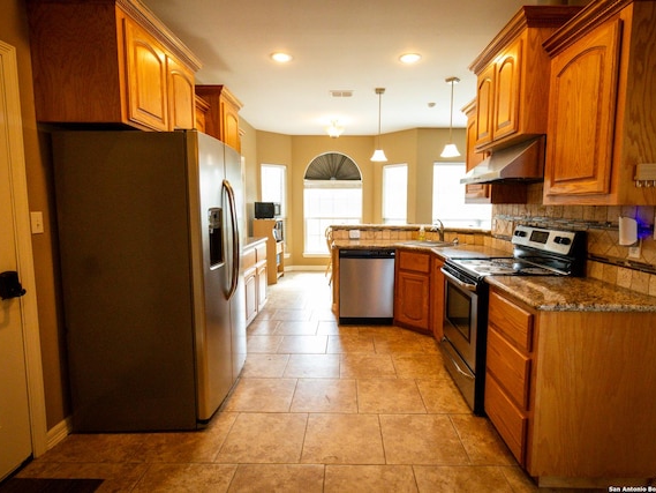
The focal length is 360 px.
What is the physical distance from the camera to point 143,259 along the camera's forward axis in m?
2.09

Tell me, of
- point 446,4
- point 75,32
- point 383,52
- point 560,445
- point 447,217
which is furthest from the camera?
point 447,217

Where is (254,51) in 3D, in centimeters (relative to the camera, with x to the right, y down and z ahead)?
(-65, -172, 323)

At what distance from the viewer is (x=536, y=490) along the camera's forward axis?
1685mm

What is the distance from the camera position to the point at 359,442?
204cm

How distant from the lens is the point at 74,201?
6.74 ft

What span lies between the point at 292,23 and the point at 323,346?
271 centimetres

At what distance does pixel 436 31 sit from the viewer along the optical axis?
9.29 feet

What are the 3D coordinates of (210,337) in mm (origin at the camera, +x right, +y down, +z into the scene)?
(-713, 554, 2232)

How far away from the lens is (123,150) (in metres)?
2.02

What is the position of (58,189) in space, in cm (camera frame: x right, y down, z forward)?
(-148, -31, 205)

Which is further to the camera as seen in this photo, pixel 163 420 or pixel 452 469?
pixel 163 420

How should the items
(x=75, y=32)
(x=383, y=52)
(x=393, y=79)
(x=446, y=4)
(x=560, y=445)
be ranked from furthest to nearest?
(x=393, y=79)
(x=383, y=52)
(x=446, y=4)
(x=75, y=32)
(x=560, y=445)

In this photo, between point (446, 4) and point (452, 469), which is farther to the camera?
point (446, 4)

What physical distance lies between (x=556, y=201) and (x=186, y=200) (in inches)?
82.9

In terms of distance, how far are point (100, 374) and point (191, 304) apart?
2.22ft

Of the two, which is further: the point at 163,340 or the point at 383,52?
the point at 383,52

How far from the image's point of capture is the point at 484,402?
2.24m

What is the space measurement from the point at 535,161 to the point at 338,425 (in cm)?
209

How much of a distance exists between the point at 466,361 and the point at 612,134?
5.17 ft

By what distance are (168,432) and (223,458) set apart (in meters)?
0.46

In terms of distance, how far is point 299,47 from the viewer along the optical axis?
10.4 ft

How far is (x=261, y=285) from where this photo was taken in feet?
14.9
